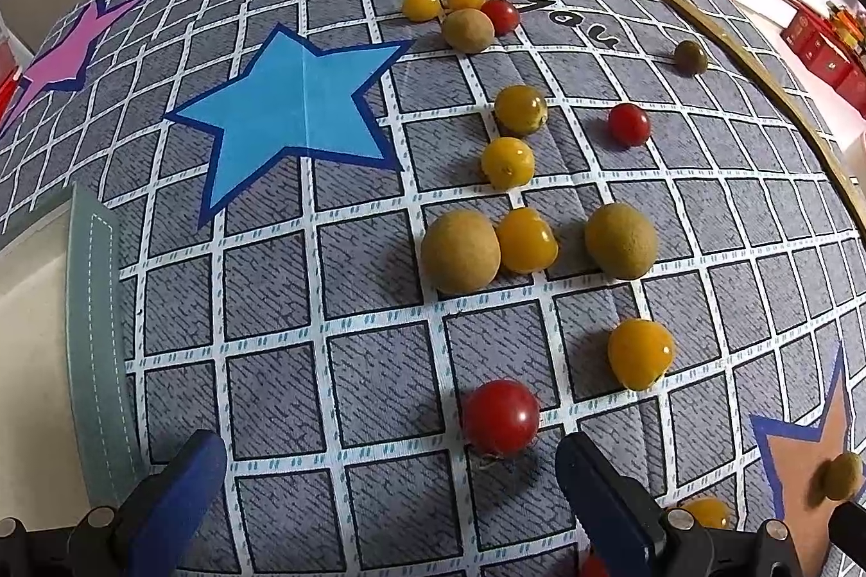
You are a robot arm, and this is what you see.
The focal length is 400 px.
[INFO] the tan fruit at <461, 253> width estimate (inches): 0.9
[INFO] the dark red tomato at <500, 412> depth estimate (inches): 4.1
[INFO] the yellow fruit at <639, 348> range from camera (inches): 4.2
